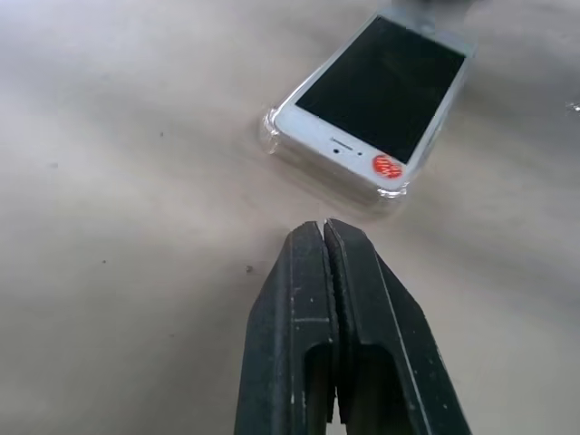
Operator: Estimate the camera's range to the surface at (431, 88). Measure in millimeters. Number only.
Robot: 159
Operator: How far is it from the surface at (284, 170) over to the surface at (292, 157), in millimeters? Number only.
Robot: 6
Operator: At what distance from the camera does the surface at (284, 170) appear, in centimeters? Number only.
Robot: 13.0
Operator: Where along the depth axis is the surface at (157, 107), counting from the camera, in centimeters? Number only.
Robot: 13.2
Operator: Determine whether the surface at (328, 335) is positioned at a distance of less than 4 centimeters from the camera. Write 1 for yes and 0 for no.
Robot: 0
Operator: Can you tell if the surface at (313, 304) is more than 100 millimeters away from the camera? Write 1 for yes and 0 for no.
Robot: 0
